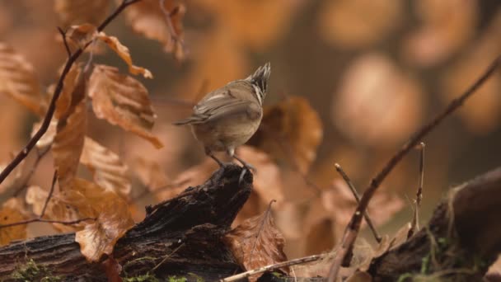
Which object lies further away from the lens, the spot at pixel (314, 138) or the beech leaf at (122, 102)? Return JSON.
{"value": "spot at pixel (314, 138)"}
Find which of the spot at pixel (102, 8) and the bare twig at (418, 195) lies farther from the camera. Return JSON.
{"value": "spot at pixel (102, 8)"}
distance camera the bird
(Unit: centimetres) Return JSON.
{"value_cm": 79.1}
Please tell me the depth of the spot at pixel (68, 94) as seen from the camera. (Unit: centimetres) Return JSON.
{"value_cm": 76.6}
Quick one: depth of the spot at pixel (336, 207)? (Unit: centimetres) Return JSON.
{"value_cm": 90.1}
